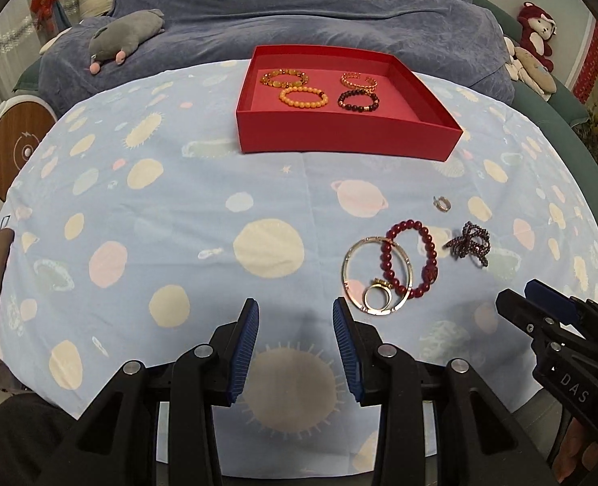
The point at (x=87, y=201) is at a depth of 20.3 centimetres.
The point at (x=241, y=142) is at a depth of 22.2 centimetres.
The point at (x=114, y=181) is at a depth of 21.7 centimetres.
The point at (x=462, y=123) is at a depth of 30.9 centimetres.
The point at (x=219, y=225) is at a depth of 19.5 centimetres.
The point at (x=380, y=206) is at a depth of 21.2 centimetres.
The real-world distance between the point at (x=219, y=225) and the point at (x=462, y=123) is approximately 39.5 centimetres.
